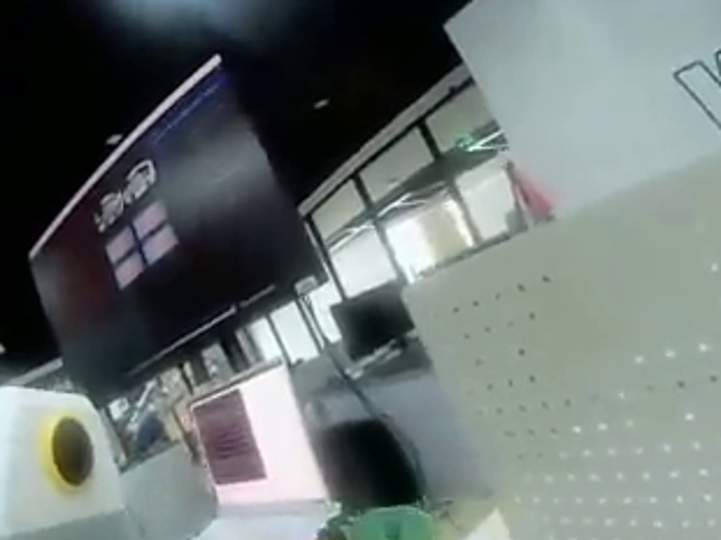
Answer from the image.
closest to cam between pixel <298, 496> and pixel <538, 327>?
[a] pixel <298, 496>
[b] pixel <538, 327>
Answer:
[b] pixel <538, 327>
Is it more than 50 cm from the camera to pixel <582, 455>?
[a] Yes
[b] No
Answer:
[b] No
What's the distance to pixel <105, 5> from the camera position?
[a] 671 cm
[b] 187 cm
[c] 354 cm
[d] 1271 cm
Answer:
[b] 187 cm
